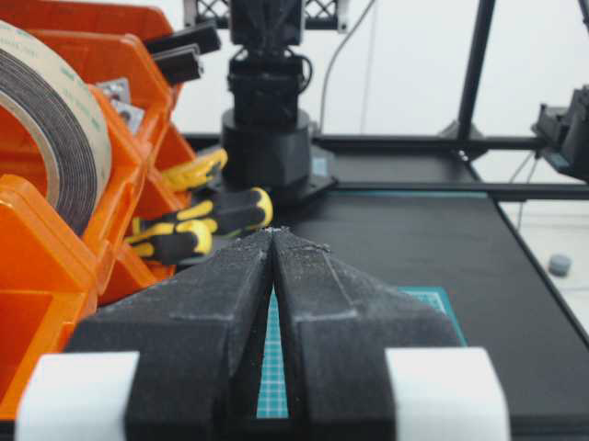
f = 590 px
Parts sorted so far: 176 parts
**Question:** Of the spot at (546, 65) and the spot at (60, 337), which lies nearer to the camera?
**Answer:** The spot at (60, 337).

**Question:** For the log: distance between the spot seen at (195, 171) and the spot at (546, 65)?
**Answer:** 150.7 centimetres.

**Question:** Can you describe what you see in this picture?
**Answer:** A black gripper points toward a dark work surface with a teal grid-patterned mat, beside orange bins holding a roll of tape and yellow-and-black handled tools, with black robot equipment behind.

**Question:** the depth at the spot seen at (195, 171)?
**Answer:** 46.4 centimetres.

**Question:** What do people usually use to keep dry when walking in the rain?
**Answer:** An umbrella or raincoat

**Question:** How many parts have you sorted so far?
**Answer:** I have sorted 176 parts so far.

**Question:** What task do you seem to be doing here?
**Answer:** Unclear; no task is plainly under way

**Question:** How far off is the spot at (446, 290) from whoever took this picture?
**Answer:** 60.6 centimetres.

